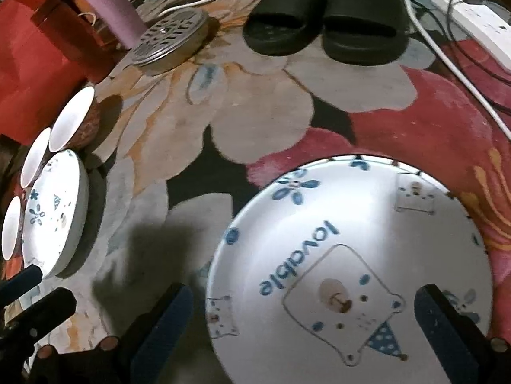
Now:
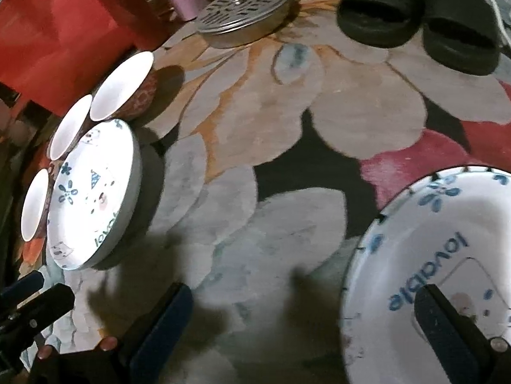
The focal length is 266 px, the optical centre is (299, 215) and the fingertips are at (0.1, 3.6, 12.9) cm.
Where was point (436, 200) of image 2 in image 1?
[295, 193]
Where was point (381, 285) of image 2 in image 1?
[249, 272]
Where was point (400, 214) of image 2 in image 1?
[254, 209]
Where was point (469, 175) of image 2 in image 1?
[323, 165]
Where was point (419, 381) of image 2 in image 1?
[295, 360]
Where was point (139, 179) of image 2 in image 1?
[86, 200]
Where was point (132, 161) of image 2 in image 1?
[79, 186]
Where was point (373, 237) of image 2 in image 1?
[228, 230]
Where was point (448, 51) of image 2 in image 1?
[340, 48]
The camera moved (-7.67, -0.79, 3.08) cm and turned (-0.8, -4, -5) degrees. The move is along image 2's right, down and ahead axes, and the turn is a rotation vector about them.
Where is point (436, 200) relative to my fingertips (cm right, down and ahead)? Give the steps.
In image 1: (295, 193)
Lens distortion: too large to triangulate
Estimated depth ≈ 14.9 cm
Right of the camera ≈ 8.5 cm
Down from the camera ≈ -0.9 cm
From the fingertips = (right, down, depth) − fingertips = (8.5, -0.9, 14.9) − (0.1, 3.6, 12.9) = (8.4, -4.5, 2.0) cm
Between the fingers? no
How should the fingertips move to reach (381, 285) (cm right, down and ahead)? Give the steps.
In image 1: (249, 272)
Lens distortion: small
Without the rotation = (249, 272) rotated by (0.8, 4, 5) degrees = (264, 264)
Disparity in x = 264 − 381 = -117 px
Pixels from centre = 264 − 299 = -35 px
Depth = (focal length × move right − pixels from centre × move ahead) / disparity = (266 × (-7.67) − (-35) × 3.08) / (-117) = (-2040.22 − (-107.8)) / (-117) = -1932.42 / (-117) = 16.5 cm
Right of the camera ≈ 5.4 cm
Down from the camera ≈ 4.6 cm
From the fingertips = (right, down, depth) − fingertips = (5.4, 4.6, 16.5) − (0.1, 3.6, 12.9) = (5.3, 1.0, 3.6) cm
Between the fingers? no
